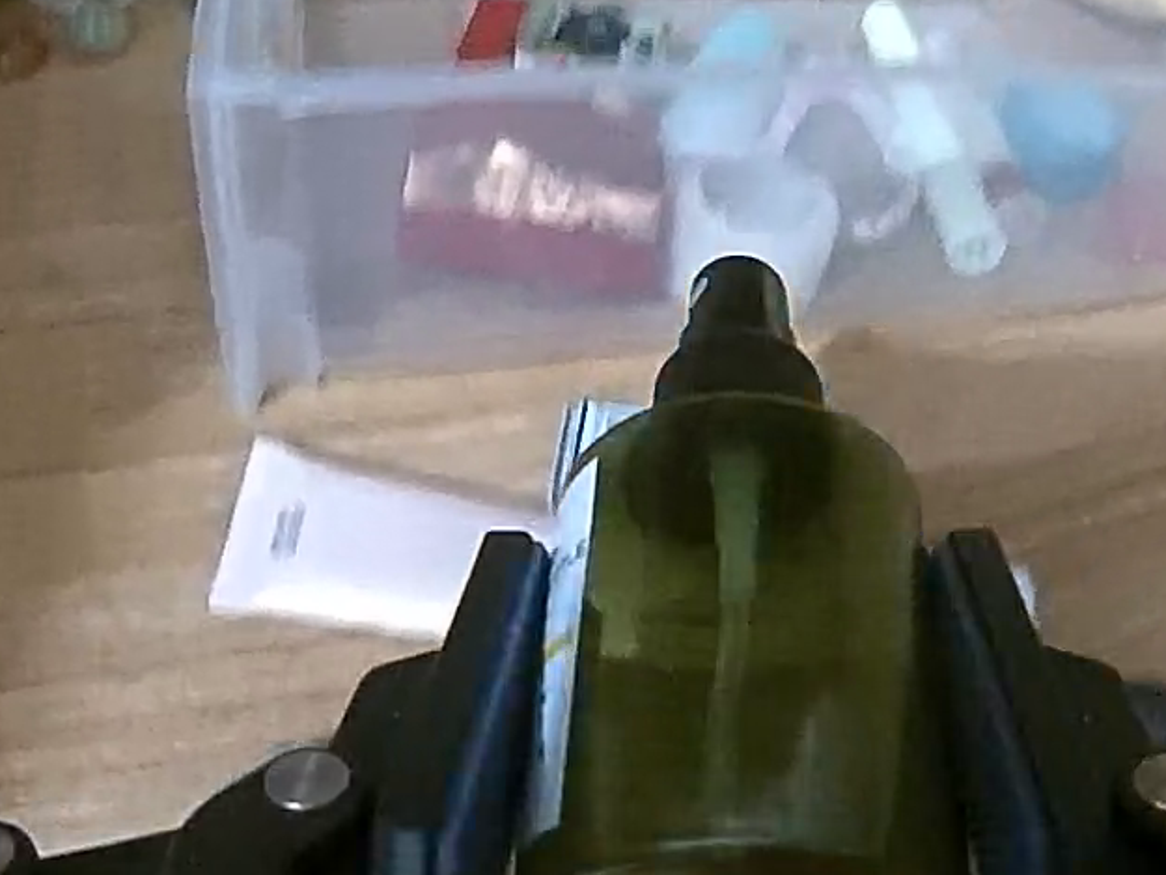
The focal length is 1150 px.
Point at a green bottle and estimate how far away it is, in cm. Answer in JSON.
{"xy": [739, 799], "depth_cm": 8.2}
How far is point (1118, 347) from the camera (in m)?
0.28
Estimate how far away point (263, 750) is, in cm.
16.3
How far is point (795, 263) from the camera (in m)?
0.24
